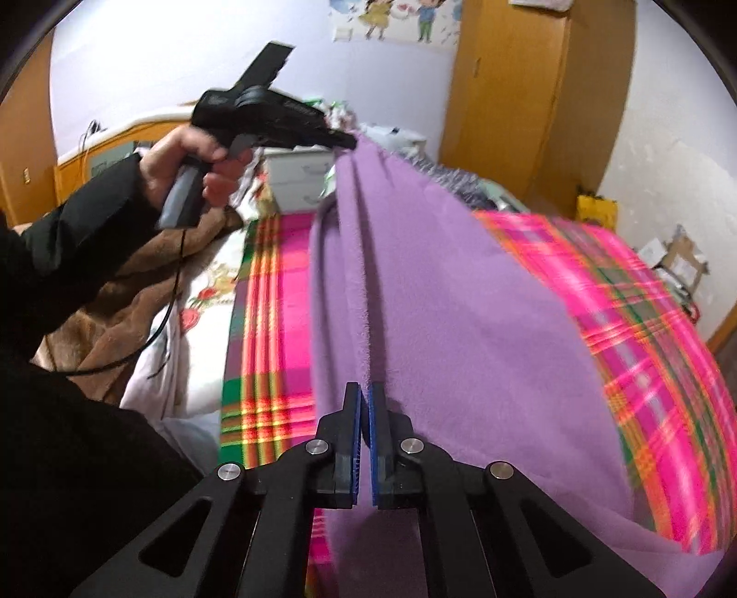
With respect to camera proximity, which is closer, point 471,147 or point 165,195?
point 165,195

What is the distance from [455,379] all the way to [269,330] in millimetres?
137

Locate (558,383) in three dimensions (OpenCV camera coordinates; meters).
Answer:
(0.124, 0.045, 0.150)

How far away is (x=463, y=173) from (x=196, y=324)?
2.442 ft

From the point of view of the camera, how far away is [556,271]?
29.7cm

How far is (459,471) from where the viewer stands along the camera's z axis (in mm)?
66

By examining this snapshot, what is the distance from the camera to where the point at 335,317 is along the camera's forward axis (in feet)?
0.67

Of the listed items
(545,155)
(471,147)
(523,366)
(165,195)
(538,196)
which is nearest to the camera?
(523,366)

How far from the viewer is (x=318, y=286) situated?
0.731 feet

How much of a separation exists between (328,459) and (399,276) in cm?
14.7

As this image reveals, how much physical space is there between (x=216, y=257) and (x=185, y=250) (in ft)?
0.35

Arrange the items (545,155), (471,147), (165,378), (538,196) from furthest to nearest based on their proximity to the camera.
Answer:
(471,147)
(538,196)
(545,155)
(165,378)

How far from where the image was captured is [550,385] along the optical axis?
14.9 centimetres

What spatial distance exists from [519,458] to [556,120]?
123.1 cm

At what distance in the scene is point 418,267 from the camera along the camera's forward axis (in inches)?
8.17

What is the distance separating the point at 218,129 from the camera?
190mm

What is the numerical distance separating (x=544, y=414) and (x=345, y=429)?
0.412 ft

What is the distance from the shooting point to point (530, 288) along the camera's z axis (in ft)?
0.65

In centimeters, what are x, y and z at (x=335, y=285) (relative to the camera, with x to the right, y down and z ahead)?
(-2.5, -2.4, 22.7)

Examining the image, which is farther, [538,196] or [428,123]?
[428,123]

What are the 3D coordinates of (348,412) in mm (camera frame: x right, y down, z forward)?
(-6, 33, 93)

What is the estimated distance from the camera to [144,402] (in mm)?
340

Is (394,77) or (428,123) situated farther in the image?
(428,123)
